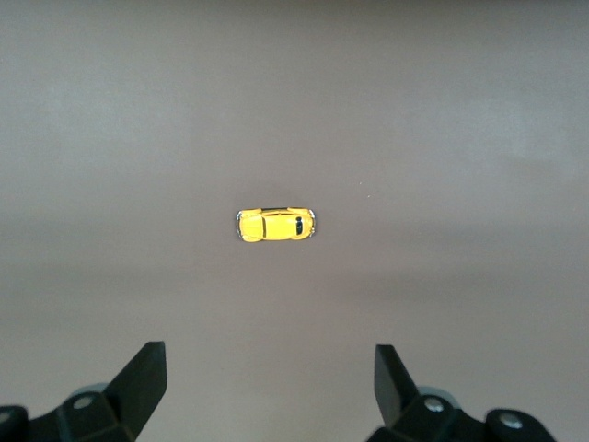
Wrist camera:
- Euclidean distance the car near (277,226) to point (483,279): 13.3 inches
- Euclidean distance point (287,258) to point (132,373): 16.6 inches
- Euclidean distance point (254,343) to point (236,325): 1.6 inches
